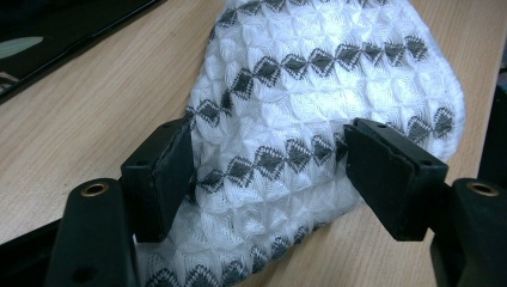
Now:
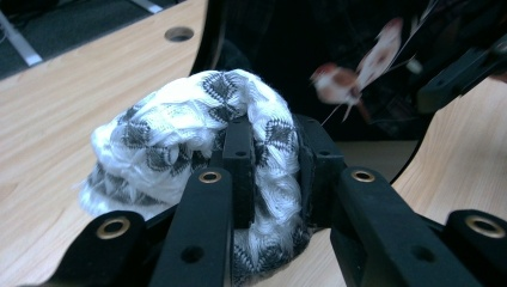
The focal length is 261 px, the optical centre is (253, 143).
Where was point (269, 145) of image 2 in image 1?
moved
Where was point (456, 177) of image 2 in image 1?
out of view
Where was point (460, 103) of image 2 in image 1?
out of view
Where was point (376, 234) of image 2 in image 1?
on the gripper
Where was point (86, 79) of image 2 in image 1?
out of view
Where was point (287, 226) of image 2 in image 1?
moved
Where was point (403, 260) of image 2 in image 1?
on the gripper
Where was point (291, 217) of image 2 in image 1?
moved
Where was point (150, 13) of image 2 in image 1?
out of view
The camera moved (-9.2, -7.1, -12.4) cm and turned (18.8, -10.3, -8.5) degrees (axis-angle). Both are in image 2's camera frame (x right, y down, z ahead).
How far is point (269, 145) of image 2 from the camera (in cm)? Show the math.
Same point in image 1: it moved, so can't triangulate
Estimated depth ≈ 9.2 cm
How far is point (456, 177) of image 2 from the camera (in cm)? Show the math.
Same point in image 1: out of view, so can't triangulate
Estimated depth ≈ 28.7 cm
